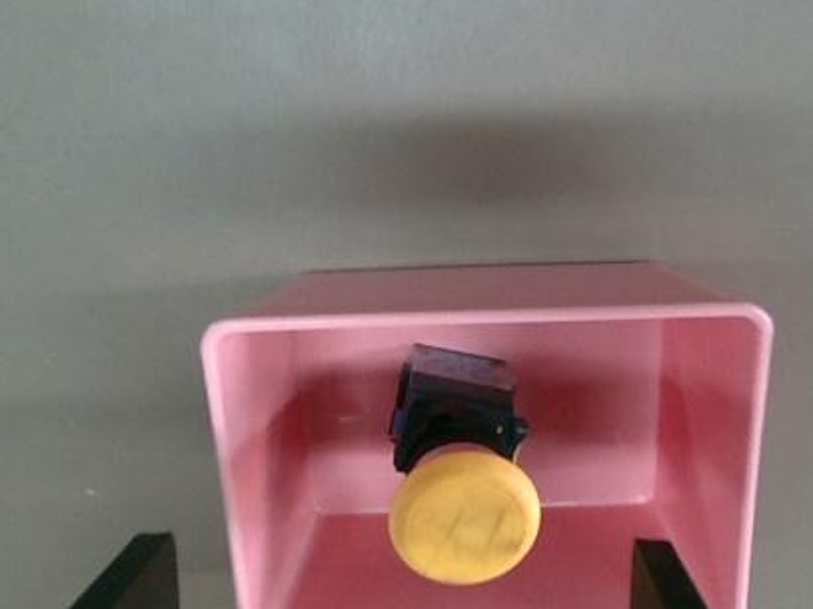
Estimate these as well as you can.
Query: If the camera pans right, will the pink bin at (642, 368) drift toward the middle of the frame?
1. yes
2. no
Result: 1
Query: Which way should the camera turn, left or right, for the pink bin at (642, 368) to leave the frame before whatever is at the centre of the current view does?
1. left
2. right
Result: 1
